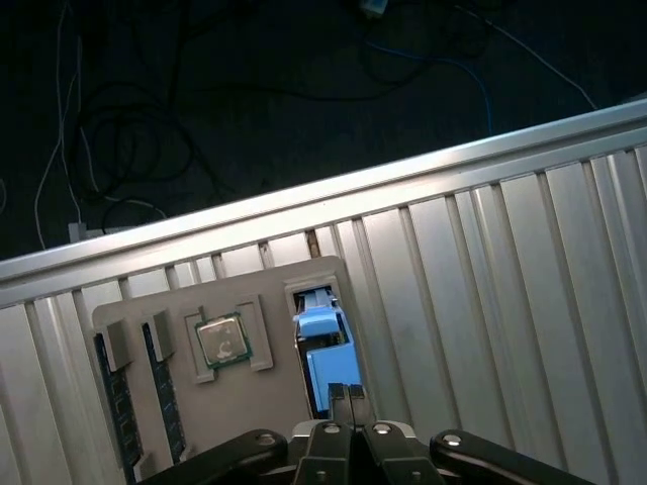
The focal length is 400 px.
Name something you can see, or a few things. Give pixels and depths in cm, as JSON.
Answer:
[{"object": "grey parts tray", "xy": [254, 403], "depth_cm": 32.3}]

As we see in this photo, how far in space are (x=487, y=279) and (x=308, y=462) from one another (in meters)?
0.280

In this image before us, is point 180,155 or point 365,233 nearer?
point 365,233

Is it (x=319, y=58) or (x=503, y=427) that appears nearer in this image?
(x=503, y=427)

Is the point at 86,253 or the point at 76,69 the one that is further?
the point at 76,69

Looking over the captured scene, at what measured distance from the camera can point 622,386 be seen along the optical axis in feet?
1.106

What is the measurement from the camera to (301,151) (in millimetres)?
1163

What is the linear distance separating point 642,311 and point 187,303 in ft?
1.252

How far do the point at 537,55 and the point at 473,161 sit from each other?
1113mm

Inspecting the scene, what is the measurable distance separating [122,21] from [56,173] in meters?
0.482

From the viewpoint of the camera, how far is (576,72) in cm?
118.4

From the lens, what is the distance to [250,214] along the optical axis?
0.329m

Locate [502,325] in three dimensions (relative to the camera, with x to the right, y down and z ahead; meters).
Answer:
(0.151, 0.066, 0.335)

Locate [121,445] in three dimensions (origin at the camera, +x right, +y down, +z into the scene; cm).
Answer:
(-15.2, 14.9, 29.8)

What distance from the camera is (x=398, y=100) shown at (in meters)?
1.171

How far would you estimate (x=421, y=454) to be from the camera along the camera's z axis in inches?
4.09

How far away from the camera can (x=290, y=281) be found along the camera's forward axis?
32.1cm

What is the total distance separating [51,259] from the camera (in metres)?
0.325
